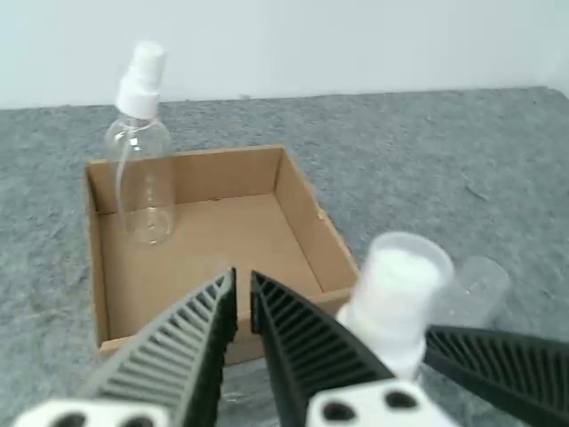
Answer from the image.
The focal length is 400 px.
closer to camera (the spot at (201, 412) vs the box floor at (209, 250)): The spot at (201, 412)
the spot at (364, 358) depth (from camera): 9.0 cm
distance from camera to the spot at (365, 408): 7.2 cm
